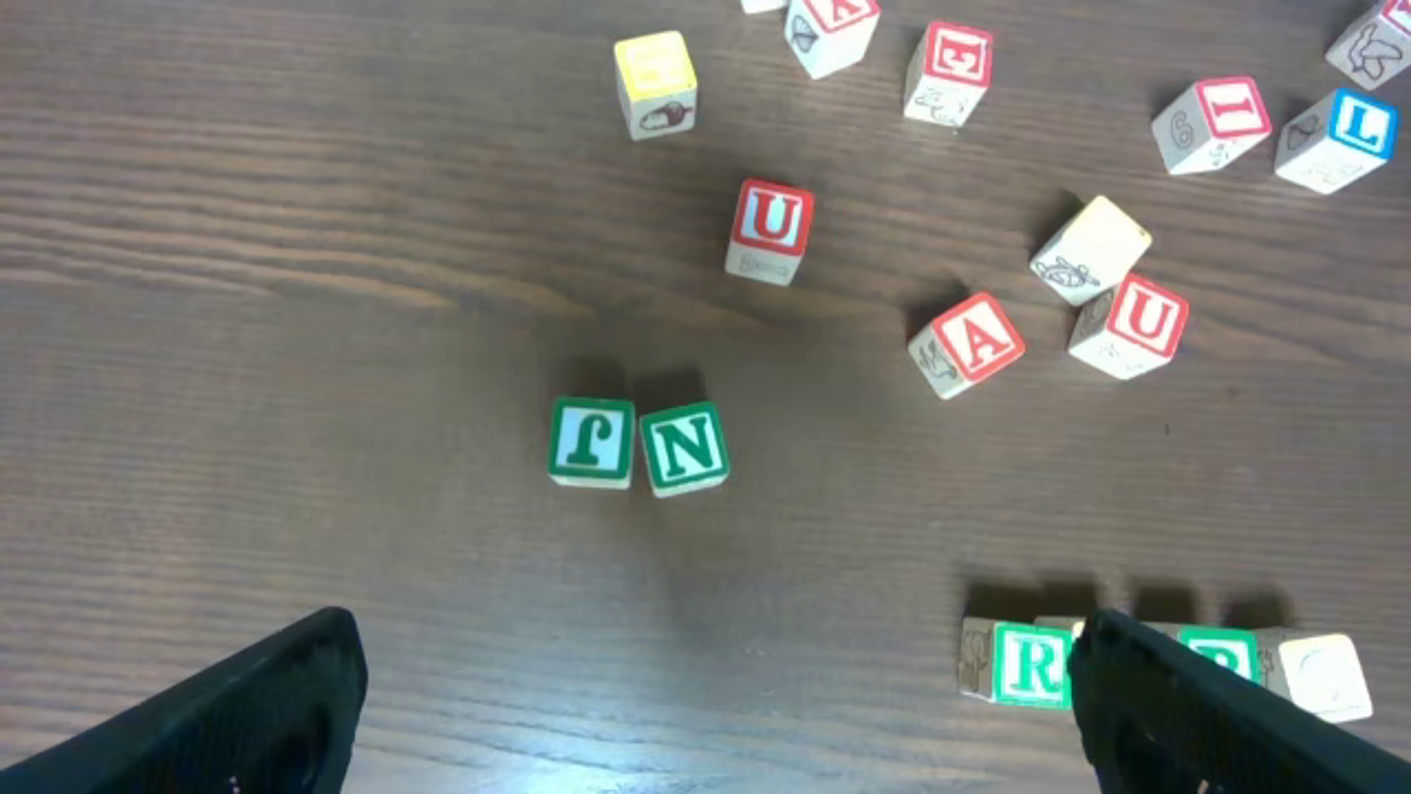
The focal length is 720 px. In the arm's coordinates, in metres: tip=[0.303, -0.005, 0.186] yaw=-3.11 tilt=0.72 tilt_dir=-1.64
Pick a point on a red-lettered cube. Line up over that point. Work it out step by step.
Red-lettered cube: at (966, 342)
Spot straight below the gripper: (663, 612)
Offset right in the image: about 0.117 m
Offset up in the image: about 0.104 m
Image right, in the arm's axes = (cos(yaw), sin(yaw)) = (cos(-3.11), sin(-3.11)) = (-1.000, -0.032)
Image up, in the arm's axes = (-sin(yaw), cos(yaw)) = (0.032, -1.000)
Move = offset right * image right + offset up * image up = 0.117 * (-1.000, -0.032) + 0.104 * (0.032, -1.000) = (-0.114, -0.108) m
New position = tip + move = (0.303, -0.005) + (-0.114, -0.108) = (0.189, -0.113) m
Length of the move = sqrt((-0.114)^2 + (-0.108)^2) = 0.157 m
Lined up before moving (within 0.02 m)? 0.157 >= 0.02, so no
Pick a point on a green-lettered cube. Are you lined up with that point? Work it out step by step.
Green-lettered cube: at (596, 422)
Spot straight below the gripper: (663, 612)
Offset right in the image: about -0.028 m
Offset up in the image: about 0.069 m
Image right, in the arm's axes = (cos(yaw), sin(yaw)) = (cos(-3.11), sin(-3.11)) = (-1.000, -0.032)
Image up, in the arm's axes = (-sin(yaw), cos(yaw)) = (0.032, -1.000)
Move = offset right * image right + offset up * image up = -0.028 * (-1.000, -0.032) + 0.069 * (0.032, -1.000) = (0.030, -0.068) m
New position = tip + move = (0.303, -0.005) + (0.030, -0.068) = (0.333, -0.073) m
Length of the move = sqrt(0.030^2 + (-0.068)^2) = 0.074 m
Lined up (within 0.02 m)? 0.074 >= 0.02, so no
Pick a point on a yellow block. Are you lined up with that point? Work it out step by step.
Yellow block: at (653, 58)
Spot straight below the gripper: (663, 612)
Offset right in the image: about -0.011 m
Offset up in the image: about 0.226 m
Image right, in the arm's axes = (cos(yaw), sin(yaw)) = (cos(-3.11), sin(-3.11)) = (-1.000, -0.032)
Image up, in the arm's axes = (-sin(yaw), cos(yaw)) = (0.032, -1.000)
Move = offset right * image right + offset up * image up = -0.011 * (-1.000, -0.032) + 0.226 * (0.032, -1.000) = (0.018, -0.226) m
New position = tip + move = (0.303, -0.005) + (0.018, -0.226) = (0.321, -0.231) m
Length of the move = sqrt(0.018^2 + (-0.226)^2) = 0.227 m
Lined up (within 0.02 m)? 0.227 >= 0.02, so no
